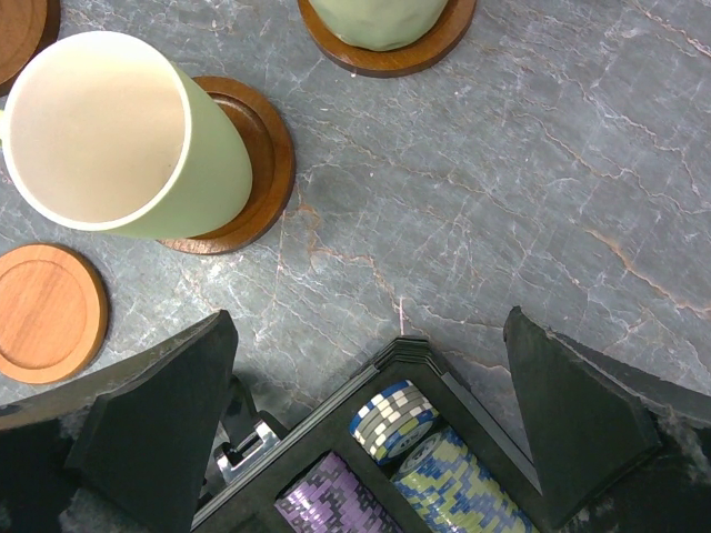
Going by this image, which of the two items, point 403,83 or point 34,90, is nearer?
point 34,90

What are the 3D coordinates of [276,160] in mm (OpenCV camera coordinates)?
(-47, -64, 290)

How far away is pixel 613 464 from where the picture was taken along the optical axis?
3.21 inches

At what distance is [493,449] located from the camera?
0.23 metres

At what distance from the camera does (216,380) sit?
0.428 feet

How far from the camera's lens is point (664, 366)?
0.27 metres

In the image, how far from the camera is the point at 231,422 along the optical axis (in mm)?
261

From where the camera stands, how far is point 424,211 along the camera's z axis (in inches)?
11.35

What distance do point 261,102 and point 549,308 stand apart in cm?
21.1

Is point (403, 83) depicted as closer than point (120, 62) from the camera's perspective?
No

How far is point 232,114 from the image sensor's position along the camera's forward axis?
29.5 centimetres

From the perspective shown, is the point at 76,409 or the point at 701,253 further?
the point at 701,253

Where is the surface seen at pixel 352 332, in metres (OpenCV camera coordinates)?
(-0.001, 0.040, 0.292)

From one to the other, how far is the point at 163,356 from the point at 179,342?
0.01m

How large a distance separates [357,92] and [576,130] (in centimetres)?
13.3

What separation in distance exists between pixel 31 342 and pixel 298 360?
0.570ft

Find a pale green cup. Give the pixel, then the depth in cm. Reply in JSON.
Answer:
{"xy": [117, 133], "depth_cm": 24.8}

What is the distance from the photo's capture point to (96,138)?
0.24m
